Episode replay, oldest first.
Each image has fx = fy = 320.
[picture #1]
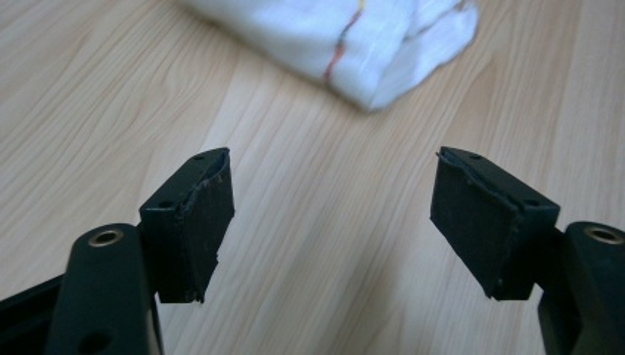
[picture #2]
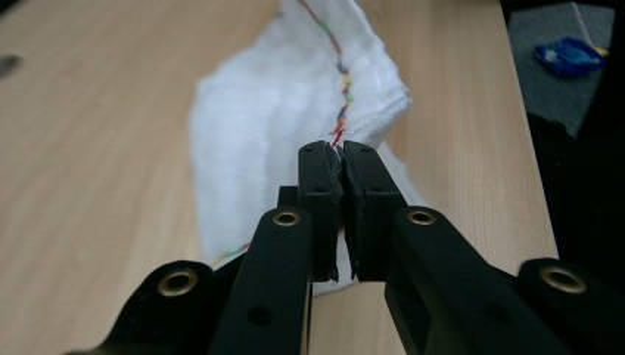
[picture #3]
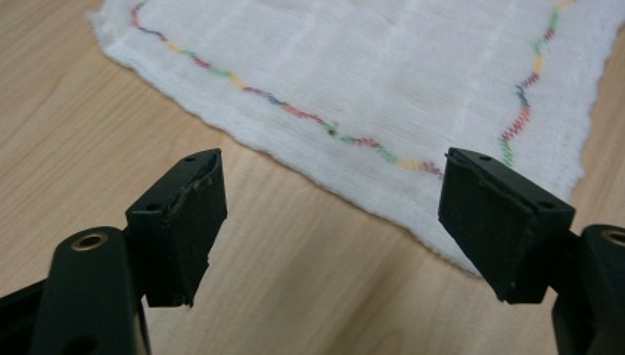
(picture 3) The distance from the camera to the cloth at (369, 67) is 173 mm.
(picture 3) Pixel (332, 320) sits 121 mm from the camera.
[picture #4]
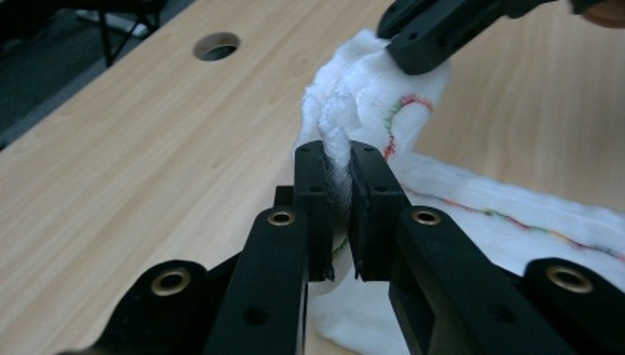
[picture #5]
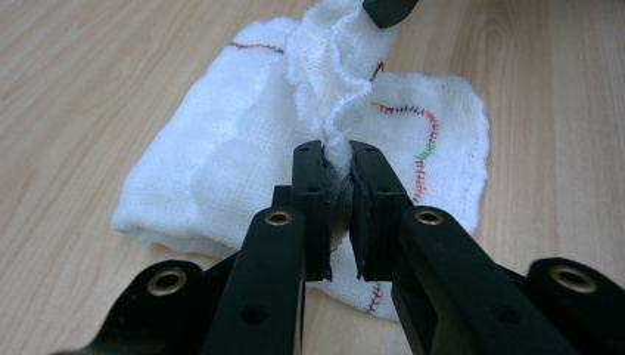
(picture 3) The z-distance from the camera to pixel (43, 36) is 207 mm.
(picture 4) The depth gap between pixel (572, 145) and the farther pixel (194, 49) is 104 mm.
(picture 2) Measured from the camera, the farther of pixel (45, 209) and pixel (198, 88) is pixel (198, 88).
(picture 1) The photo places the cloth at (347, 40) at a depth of 178 mm.
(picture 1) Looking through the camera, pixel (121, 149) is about 160 mm away.
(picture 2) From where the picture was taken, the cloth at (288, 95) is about 262 mm away.
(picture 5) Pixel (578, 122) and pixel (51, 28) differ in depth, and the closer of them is pixel (578, 122).
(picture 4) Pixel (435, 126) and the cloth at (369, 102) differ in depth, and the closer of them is the cloth at (369, 102).
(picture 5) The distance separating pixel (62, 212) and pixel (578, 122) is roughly 284 mm.
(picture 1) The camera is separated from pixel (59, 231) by 141 mm.
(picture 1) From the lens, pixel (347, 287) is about 127 mm away.
